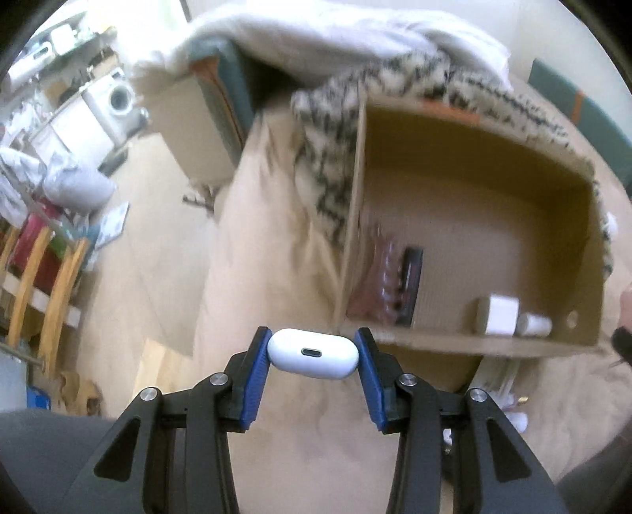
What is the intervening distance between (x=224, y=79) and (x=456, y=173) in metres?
0.40

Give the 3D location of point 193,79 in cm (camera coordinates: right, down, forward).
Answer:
(-31.8, -50.2, 43.9)

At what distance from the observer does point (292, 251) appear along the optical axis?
0.29 meters

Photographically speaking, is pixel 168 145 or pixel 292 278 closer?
pixel 292 278

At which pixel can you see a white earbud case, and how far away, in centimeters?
(313,354), 9.8 centimeters

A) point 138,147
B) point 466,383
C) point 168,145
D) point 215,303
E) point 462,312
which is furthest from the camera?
point 138,147

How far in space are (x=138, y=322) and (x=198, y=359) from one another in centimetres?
79.3

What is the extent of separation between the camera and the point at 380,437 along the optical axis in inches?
7.27

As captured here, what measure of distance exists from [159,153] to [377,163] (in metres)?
1.74

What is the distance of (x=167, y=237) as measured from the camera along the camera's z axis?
94.7cm

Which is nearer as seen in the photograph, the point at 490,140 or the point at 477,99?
the point at 490,140

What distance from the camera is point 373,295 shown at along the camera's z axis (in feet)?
0.80

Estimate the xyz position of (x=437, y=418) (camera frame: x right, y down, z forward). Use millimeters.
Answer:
(37, 44, 56)

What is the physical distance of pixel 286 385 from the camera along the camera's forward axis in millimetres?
218

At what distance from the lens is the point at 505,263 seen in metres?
0.23

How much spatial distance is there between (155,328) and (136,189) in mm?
995

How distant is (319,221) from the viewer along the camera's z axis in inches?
11.82

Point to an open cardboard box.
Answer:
(454, 343)

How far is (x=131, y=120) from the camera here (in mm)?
1700
